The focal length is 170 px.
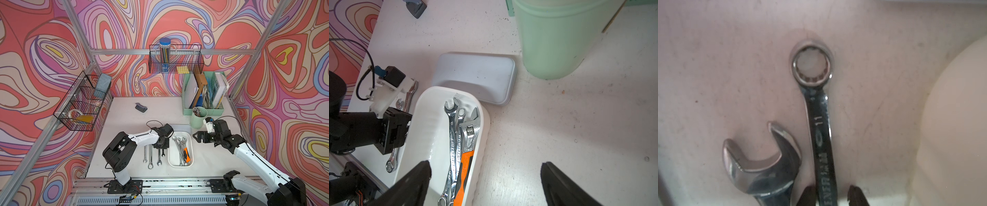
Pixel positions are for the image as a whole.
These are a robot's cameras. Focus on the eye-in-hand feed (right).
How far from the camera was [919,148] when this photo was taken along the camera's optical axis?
0.307 ft

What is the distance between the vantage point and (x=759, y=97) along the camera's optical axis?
0.262 feet

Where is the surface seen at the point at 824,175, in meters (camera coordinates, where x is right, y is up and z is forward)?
(0.001, -0.035, 0.091)

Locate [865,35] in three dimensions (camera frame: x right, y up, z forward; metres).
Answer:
(0.019, 0.027, 0.073)

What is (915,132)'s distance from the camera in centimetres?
9.0

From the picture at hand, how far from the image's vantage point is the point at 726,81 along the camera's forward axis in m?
0.08

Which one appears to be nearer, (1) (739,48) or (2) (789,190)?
(1) (739,48)

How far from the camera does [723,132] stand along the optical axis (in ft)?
0.28

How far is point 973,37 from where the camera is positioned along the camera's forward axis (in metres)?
0.07

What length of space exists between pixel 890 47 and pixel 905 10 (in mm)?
15

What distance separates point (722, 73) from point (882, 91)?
2.82 inches

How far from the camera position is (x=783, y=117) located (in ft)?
0.28

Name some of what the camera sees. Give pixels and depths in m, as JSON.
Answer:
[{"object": "small wrench", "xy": [823, 144], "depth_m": 0.085}]

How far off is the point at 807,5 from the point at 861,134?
6.1 cm

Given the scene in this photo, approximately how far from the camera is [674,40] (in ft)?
0.23

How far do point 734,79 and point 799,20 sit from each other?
3.6 cm

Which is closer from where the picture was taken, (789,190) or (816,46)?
(816,46)
